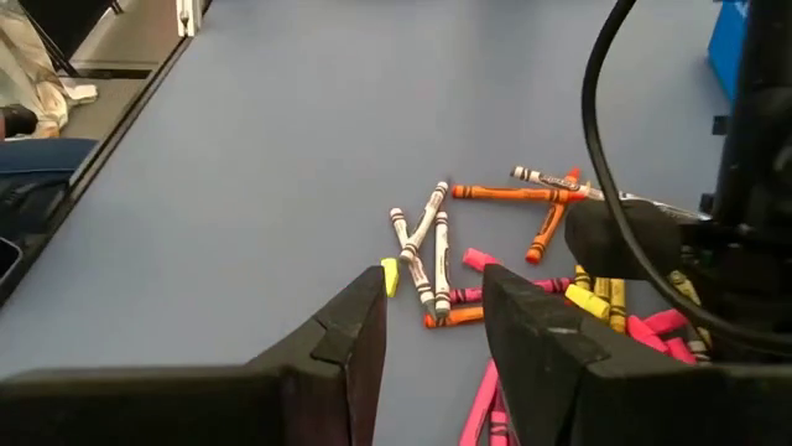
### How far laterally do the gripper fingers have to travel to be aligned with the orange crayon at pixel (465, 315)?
It's 3.3 cm to the right.

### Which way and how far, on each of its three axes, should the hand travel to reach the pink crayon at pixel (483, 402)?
It needs 3.8 cm to the right, 11.3 cm down and 7.4 cm forward.

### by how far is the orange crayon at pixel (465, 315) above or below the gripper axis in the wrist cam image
Shift 8.4 cm down to line up.

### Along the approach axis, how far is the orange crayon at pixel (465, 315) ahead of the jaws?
About 11.5 cm, forward only.

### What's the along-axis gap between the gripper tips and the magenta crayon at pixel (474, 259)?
14.5 cm along the approach axis.

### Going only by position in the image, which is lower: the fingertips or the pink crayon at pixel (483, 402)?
The pink crayon at pixel (483, 402) is lower in the image.

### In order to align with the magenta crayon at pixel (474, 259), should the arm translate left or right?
I'm going with right.

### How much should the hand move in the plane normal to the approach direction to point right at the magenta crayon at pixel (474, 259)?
In the tool frame, pointing the fingers straight at the magenta crayon at pixel (474, 259) calls for a shift of 4.3 cm to the right and 6.1 cm down.

